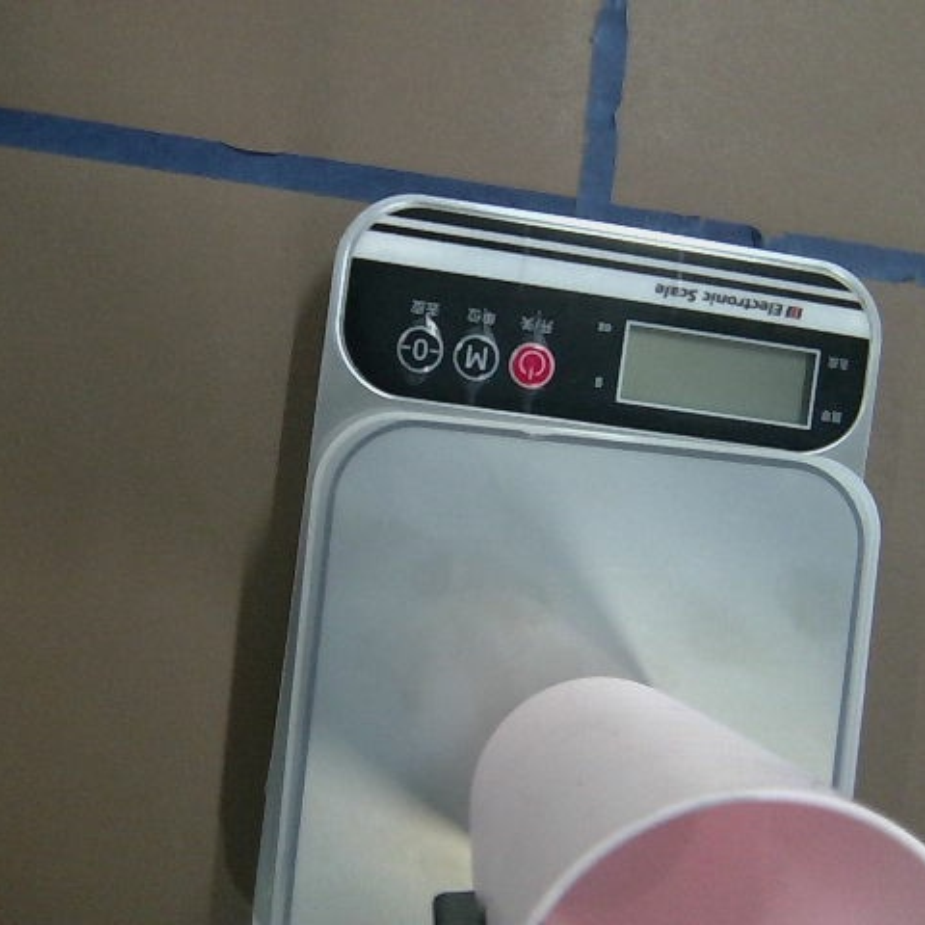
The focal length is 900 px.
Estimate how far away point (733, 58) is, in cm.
25.5
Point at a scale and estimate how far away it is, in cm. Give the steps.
Location: (590, 438)
Edges: (301, 555), (869, 627)
Apparent size = sqrt((869 - 301)**2 + (627 - 555)**2) = 573 px
Real size ~ 14.4 cm
Depth = focal length * real size / apparent size = 900 * 14.4 / 573 = 22.6 cm
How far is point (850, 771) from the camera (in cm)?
22.8
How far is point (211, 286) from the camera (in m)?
0.24
